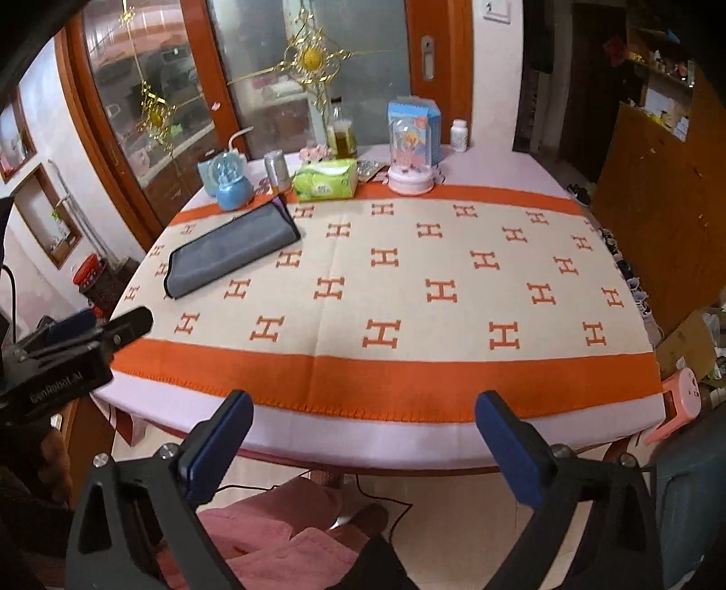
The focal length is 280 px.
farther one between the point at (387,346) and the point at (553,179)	The point at (553,179)
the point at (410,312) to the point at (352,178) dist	36.1 centimetres
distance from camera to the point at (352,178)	57.3 centimetres
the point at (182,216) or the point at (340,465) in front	The point at (340,465)
